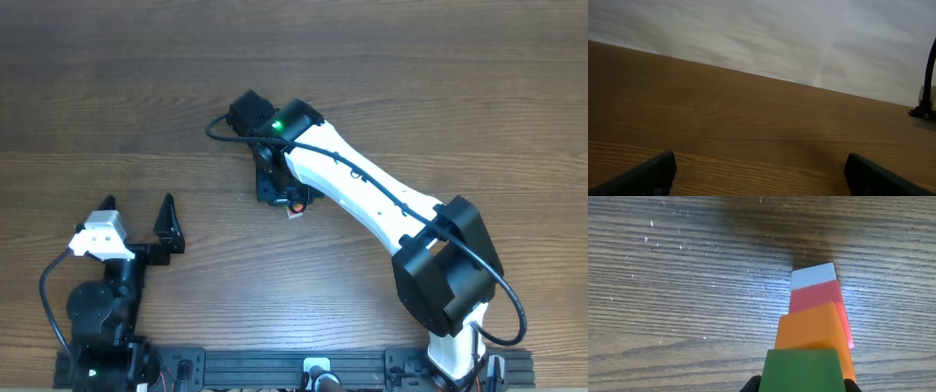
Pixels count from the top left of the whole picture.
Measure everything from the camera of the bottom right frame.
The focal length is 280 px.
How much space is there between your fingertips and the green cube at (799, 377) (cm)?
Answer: approximately 1.5 cm
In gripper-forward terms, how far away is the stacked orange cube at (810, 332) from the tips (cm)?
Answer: approximately 1.6 cm
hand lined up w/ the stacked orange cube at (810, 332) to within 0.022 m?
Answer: yep
